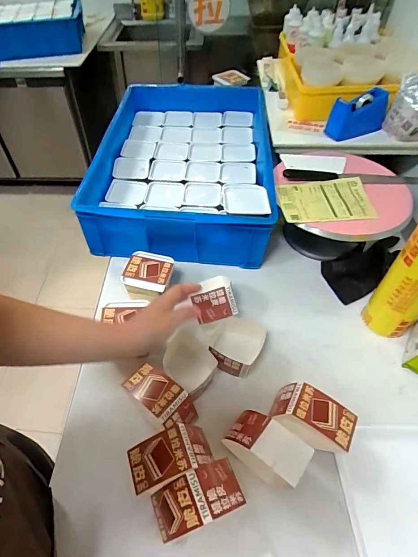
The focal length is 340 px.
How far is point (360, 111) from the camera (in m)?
0.810
